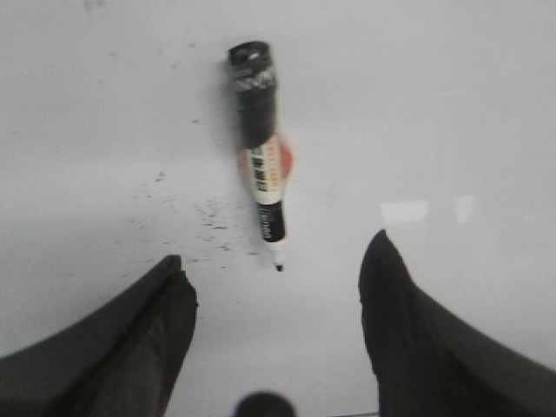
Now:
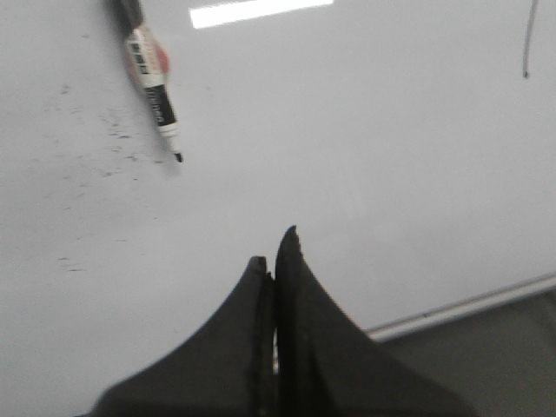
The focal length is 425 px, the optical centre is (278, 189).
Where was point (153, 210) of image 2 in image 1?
[238, 296]
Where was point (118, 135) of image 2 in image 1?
[213, 226]
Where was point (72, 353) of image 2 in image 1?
hidden
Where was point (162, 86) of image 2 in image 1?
[279, 203]
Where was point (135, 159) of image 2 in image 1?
[228, 249]
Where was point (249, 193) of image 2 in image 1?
[348, 291]
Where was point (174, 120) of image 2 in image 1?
[283, 234]
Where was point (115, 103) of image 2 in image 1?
[215, 195]
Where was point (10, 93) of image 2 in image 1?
[94, 176]
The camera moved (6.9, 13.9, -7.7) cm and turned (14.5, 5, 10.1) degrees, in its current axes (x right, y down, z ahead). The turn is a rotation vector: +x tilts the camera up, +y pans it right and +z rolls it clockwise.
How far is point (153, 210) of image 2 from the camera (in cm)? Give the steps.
In image 1: (238, 296)
Lens distortion: small
Without the rotation = (238, 296) rotated by (-14.5, -5, -10.1) degrees = (226, 432)
Disparity in y = 432 − 210 = 222 px
Pixels from centre = 432 − 189 = 243 px
Depth = (focal length × move down − pixels from centre × move ahead) / disparity = (425 × 13.9 − 243 × (-7.7)) / 222 = (5907.5 − (-1871.1)) / 222 = 7778.6 / 222 = 35.0 cm
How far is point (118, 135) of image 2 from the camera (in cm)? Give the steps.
In image 1: (213, 226)
Lens distortion: small
Without the rotation = (213, 226) rotated by (-14.5, -5, -10.1) degrees = (187, 356)
Disparity in y = 356 − 135 = 221 px
Pixels from centre = 356 − 189 = 167 px
Depth = (focal length × move down − pixels from centre × move ahead) / disparity = (425 × 13.9 − 167 × (-7.7)) / 221 = (5907.5 − (-1285.9)) / 221 = 7193.4 / 221 = 32.5 cm
